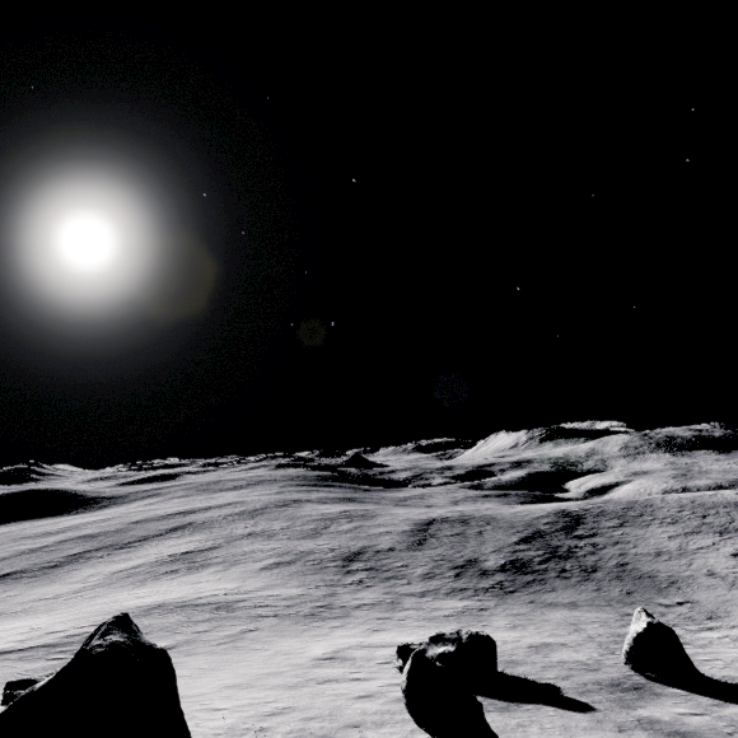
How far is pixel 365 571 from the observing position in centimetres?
3716

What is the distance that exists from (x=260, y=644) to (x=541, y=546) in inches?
1321

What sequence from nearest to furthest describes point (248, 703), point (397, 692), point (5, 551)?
point (248, 703)
point (397, 692)
point (5, 551)

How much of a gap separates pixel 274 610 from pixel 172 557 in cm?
3195

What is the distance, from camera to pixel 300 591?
31.1 meters

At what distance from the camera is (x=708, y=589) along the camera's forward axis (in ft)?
99.8

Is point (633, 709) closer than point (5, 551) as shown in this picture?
Yes

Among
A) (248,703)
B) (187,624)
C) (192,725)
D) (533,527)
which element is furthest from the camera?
(533,527)

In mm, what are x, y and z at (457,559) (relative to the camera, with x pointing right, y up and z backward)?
(8663, -18716, -40198)

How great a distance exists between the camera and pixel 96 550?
61021 millimetres

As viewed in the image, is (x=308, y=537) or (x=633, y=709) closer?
(x=633, y=709)

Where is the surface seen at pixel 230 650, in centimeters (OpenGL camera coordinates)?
(-611, -1255, -1840)

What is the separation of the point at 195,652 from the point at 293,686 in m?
7.55

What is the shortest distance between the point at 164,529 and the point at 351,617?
58.2m

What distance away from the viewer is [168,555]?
172 feet

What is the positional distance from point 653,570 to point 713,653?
1788cm

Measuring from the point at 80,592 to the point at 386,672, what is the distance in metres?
39.7

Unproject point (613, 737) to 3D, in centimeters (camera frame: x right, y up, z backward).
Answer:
(588, -887, -995)

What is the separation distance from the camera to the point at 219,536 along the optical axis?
60308 mm

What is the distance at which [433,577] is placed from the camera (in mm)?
35387

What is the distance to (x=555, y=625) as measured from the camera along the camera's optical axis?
24.6 metres

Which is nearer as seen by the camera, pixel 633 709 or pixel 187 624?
pixel 633 709

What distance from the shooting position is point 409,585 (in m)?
33.2
